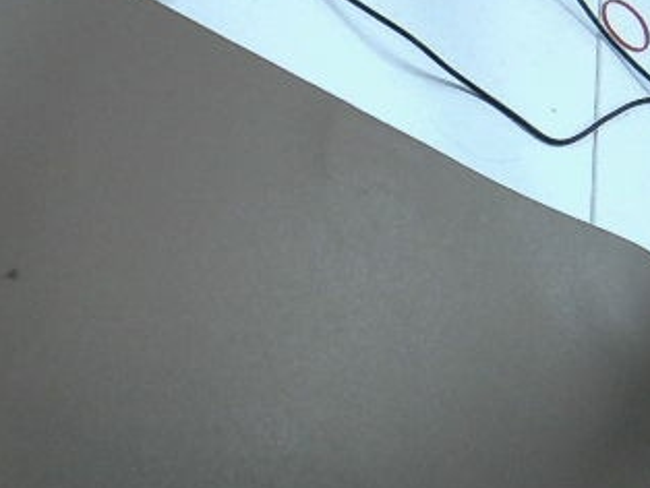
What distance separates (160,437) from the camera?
10.06 inches

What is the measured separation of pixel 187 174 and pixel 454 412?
0.113 m

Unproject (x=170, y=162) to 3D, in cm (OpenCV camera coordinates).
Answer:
(-4.8, -2.5, 29.6)

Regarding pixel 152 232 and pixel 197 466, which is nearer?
pixel 197 466

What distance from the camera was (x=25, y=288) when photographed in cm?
25.5

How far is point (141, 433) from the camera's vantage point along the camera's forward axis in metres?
0.254

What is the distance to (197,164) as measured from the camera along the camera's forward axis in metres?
0.301

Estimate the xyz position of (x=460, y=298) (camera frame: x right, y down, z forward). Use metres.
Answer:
(0.045, 0.019, 0.330)

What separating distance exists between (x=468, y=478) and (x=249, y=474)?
0.075m

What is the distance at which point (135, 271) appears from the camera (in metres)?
0.273

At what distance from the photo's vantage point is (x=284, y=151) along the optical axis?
12.59 inches

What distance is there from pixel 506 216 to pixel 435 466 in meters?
0.105

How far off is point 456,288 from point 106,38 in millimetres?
143

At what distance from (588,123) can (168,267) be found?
383mm

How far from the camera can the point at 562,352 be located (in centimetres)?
34.3

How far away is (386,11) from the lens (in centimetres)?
54.7

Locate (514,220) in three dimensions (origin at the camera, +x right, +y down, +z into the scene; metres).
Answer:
(0.069, -0.009, 0.360)

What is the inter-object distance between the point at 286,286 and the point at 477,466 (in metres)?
0.081

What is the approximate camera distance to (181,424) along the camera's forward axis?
260 millimetres

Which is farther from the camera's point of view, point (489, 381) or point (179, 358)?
point (489, 381)

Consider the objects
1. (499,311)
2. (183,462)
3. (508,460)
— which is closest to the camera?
(183,462)

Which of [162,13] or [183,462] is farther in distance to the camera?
[162,13]

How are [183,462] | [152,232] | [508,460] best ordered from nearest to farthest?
[183,462] < [152,232] < [508,460]
